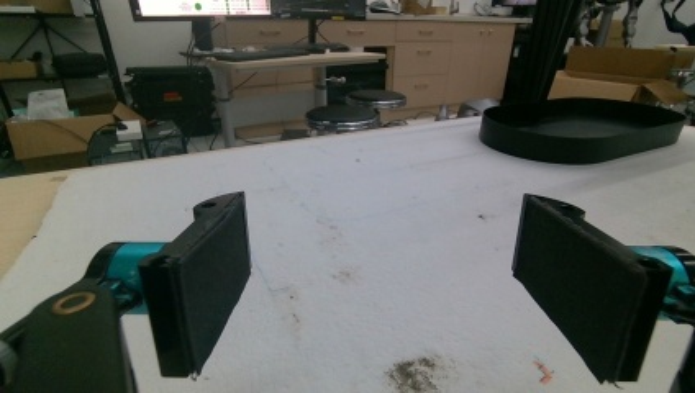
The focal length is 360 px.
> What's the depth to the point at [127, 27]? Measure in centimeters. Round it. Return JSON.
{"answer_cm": 250}
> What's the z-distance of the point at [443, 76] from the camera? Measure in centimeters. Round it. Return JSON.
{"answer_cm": 269}
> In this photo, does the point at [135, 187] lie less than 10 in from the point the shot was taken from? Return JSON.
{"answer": false}
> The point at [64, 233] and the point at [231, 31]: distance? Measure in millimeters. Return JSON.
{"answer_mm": 2334}
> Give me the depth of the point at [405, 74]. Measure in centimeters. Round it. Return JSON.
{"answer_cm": 253}
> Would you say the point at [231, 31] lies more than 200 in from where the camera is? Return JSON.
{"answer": false}
